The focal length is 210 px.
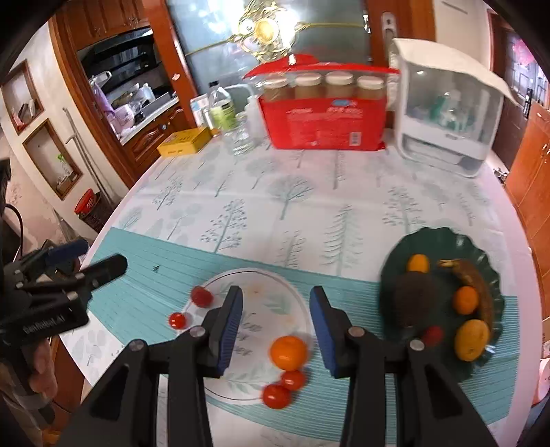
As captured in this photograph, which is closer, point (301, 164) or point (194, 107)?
point (301, 164)

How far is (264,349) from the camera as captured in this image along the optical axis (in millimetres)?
247

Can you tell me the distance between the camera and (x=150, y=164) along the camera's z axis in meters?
1.331

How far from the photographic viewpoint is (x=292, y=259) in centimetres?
32.0

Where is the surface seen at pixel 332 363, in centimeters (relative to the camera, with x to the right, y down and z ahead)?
(2.2, 4.9, 6.9)

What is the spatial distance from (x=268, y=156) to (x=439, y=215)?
41.3cm

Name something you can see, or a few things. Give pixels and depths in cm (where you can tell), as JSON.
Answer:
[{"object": "dark green scalloped plate", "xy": [443, 236], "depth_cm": 26.1}, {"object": "browned banana", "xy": [486, 298]}, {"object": "dark rough avocado-like fruit", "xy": [409, 295], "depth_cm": 20.1}, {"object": "round orange mandarin", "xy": [288, 351], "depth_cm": 20.8}]

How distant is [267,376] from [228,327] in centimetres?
19.8

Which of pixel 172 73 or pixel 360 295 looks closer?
pixel 360 295

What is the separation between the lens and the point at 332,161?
0.448 meters

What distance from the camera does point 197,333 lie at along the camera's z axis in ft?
0.246

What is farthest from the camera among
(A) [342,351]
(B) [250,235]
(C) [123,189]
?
(C) [123,189]

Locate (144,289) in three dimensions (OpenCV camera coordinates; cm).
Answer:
(-24.9, 10.1, 33.5)

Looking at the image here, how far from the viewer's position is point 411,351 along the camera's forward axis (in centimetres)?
6.1

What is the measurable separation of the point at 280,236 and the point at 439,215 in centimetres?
31.1

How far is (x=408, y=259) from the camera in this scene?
26.1cm

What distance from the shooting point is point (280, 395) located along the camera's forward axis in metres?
0.189

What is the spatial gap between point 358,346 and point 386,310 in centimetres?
19.2
